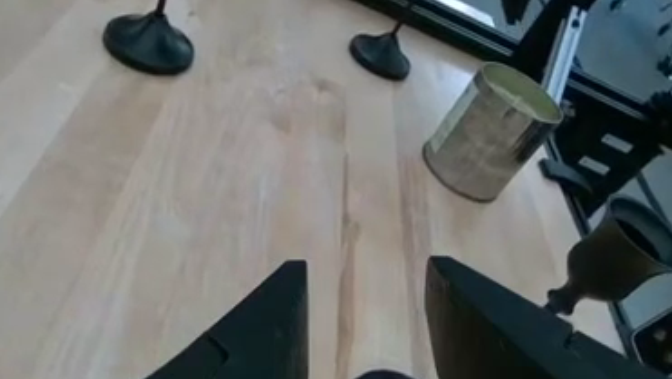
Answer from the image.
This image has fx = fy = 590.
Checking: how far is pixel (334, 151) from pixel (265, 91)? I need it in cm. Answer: About 7.7 centimetres.
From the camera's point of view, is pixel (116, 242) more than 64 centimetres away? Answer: No.
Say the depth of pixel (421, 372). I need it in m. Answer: About 0.340 metres.
